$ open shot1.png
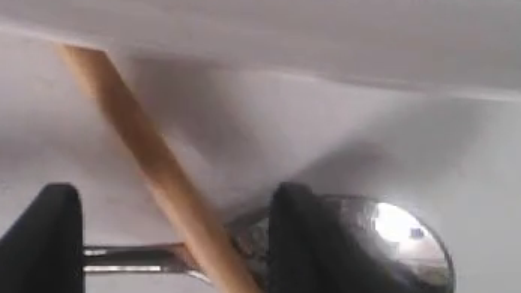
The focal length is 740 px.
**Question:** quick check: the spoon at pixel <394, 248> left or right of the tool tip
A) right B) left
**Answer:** A)

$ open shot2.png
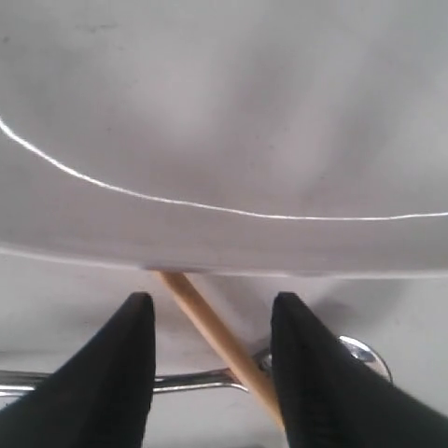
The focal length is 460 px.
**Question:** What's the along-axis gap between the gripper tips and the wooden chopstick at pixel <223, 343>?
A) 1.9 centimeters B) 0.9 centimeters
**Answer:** A)

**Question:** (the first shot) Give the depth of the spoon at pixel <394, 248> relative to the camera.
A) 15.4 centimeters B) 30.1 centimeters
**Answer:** A)

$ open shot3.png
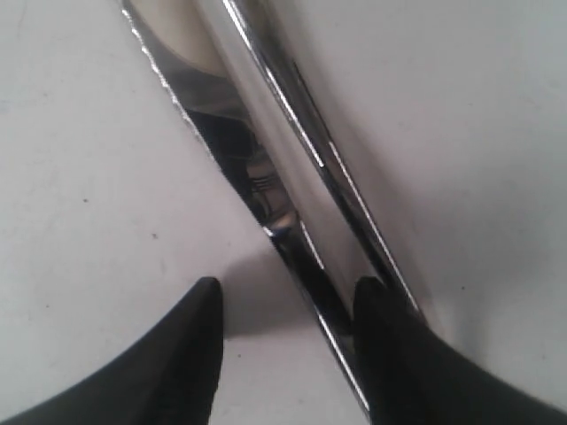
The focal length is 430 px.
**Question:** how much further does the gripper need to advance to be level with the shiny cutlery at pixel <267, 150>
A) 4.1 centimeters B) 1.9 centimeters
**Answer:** B)

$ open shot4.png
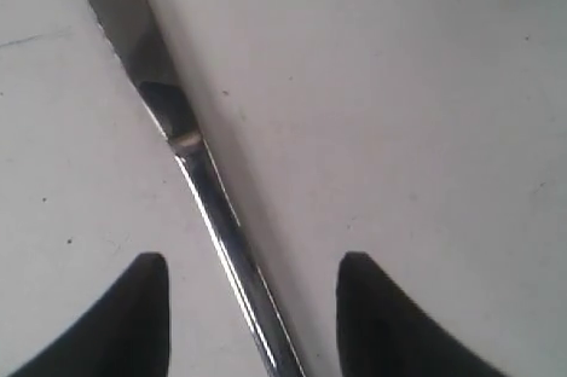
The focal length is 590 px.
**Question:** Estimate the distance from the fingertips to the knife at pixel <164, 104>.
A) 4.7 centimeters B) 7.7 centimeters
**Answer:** B)

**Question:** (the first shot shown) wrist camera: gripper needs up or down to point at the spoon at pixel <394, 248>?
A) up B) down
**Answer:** B)

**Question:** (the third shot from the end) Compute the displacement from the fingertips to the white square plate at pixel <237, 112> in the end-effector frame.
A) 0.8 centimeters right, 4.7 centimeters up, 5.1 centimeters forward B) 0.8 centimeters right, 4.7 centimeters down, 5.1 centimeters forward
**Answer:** A)

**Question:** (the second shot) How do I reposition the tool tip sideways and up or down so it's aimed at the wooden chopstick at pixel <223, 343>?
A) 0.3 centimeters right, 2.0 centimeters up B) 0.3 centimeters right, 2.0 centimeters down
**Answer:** B)

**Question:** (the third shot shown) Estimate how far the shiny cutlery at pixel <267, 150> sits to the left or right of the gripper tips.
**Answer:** 0.6 centimeters left.

